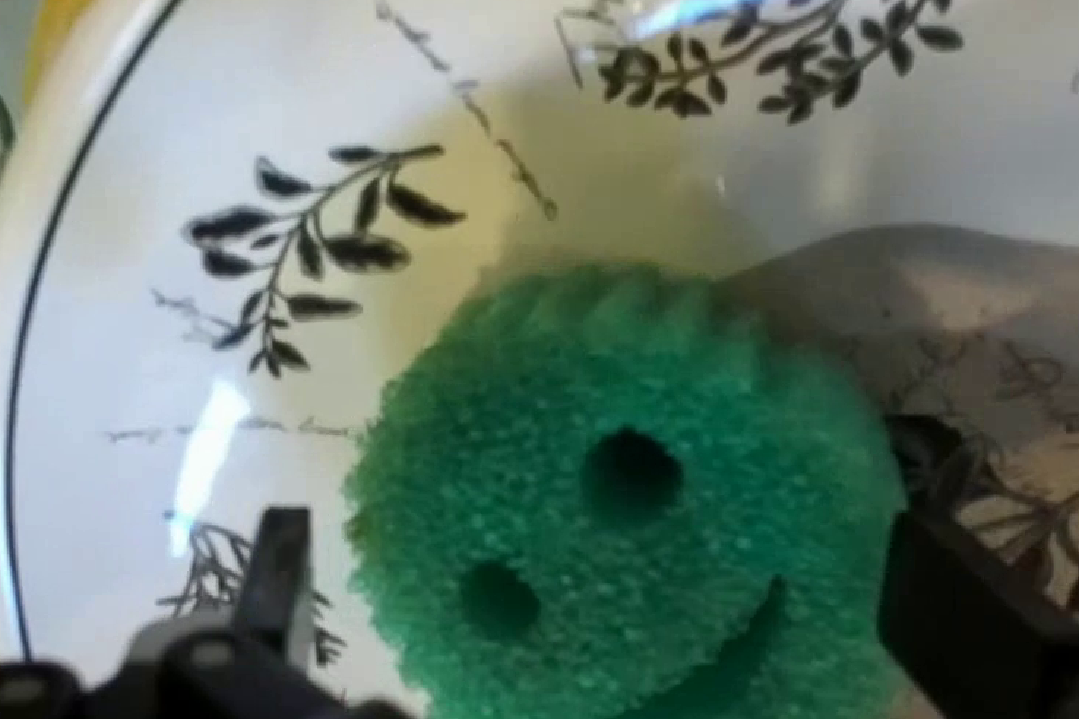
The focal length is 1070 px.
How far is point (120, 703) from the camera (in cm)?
11.4
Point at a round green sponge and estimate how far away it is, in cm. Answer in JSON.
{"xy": [623, 482], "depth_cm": 17.3}
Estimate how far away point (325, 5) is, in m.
0.167
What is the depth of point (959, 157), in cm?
17.0
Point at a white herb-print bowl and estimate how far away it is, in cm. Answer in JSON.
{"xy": [942, 110], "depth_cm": 16.8}
